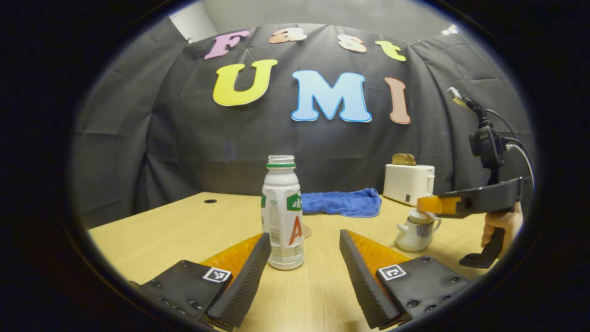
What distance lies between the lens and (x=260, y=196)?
684mm

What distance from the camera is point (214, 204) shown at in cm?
54.5

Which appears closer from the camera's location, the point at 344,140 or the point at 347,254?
the point at 347,254

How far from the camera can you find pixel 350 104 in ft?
2.10

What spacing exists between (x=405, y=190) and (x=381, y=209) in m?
0.15

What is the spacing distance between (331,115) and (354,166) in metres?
0.28

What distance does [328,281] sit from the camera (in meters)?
0.16

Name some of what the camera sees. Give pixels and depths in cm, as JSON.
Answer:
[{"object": "teapot", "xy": [416, 230], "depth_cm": 19.0}, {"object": "bench", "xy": [183, 226], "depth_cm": 31.4}]

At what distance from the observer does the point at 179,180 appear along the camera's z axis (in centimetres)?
70.5

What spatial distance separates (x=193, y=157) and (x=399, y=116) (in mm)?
1086

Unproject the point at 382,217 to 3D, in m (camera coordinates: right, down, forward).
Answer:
(0.258, 0.174, 0.390)

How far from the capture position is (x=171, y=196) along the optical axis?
711 millimetres

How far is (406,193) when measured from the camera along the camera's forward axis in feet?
1.58

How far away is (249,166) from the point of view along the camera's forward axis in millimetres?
681

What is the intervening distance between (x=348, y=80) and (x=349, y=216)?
0.70m

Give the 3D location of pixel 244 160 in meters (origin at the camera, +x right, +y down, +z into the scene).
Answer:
(-0.231, -0.028, 0.681)

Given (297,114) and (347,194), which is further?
(297,114)
